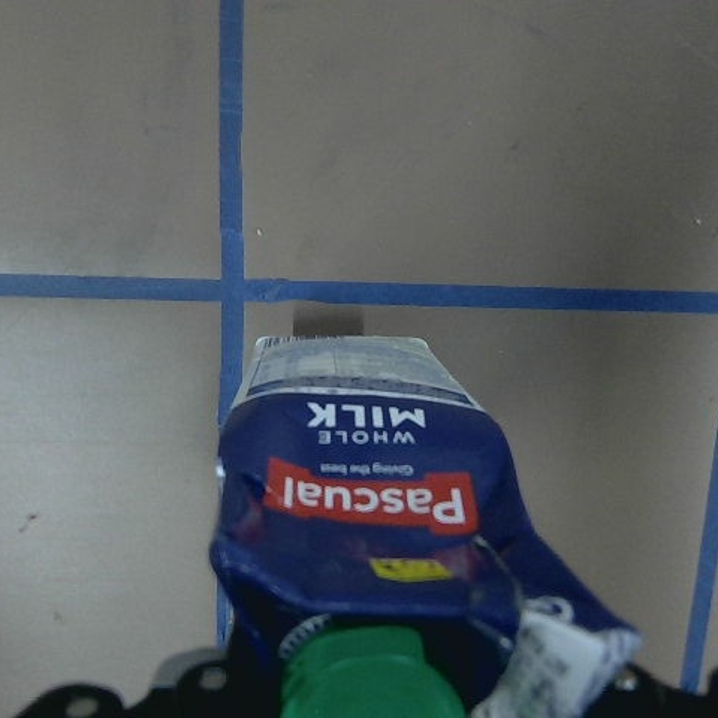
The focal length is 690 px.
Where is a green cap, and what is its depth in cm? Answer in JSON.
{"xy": [370, 672], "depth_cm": 11.0}
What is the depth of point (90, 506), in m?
0.329
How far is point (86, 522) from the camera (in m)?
0.331
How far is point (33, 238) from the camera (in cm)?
30.6
